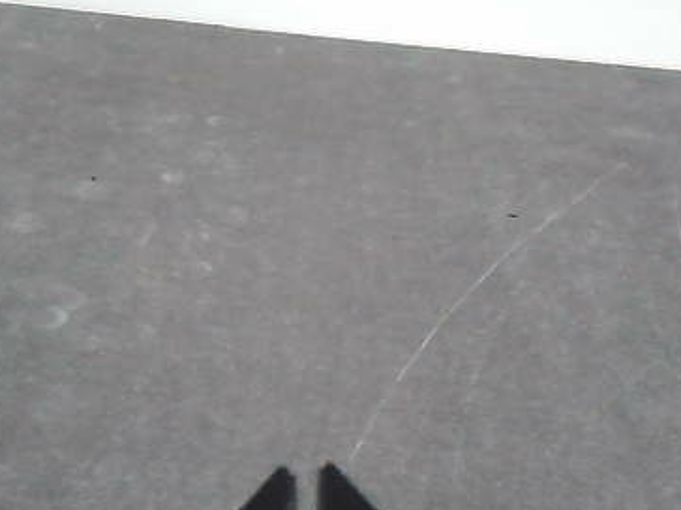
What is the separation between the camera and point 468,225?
460 millimetres

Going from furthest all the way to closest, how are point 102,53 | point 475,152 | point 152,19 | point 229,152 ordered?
point 152,19 → point 102,53 → point 475,152 → point 229,152

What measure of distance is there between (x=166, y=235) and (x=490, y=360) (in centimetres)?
16.7

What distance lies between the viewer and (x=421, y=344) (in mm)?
361

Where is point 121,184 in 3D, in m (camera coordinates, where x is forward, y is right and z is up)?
(0.451, -0.118, 0.038)

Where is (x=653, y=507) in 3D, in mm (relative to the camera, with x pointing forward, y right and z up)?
(296, 108, -88)

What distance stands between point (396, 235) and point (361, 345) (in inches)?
3.94

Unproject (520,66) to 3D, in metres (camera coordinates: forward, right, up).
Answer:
(0.715, 0.148, 0.155)

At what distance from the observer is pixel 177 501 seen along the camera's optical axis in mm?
270

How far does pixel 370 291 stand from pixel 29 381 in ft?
0.514

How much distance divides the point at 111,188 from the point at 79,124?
85 mm

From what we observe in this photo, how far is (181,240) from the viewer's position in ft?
1.342

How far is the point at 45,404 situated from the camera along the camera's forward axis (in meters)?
0.300

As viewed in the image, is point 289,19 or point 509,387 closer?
point 509,387

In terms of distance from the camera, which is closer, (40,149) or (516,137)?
(40,149)

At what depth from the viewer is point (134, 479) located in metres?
0.276

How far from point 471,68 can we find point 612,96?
4.38 inches

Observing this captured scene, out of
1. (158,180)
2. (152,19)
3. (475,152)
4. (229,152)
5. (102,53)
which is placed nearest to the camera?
(158,180)

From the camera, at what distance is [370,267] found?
0.410 metres

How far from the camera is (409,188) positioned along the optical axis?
49.0cm

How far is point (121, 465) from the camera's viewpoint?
28.0 cm

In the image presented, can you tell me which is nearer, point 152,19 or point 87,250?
point 87,250

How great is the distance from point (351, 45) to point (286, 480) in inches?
24.78
